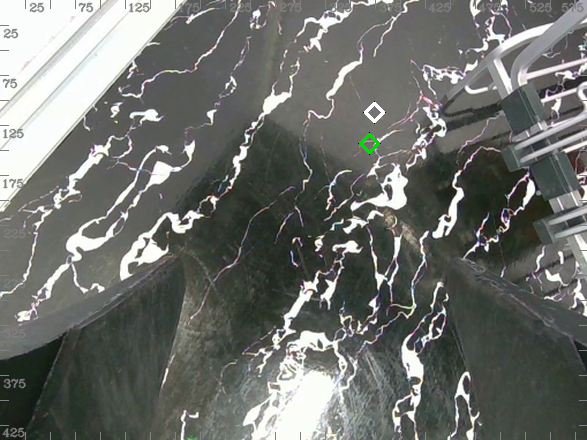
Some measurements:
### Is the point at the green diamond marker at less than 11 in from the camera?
nope

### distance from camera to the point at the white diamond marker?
15.3 in

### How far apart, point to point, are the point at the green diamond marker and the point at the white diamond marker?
1.2 in

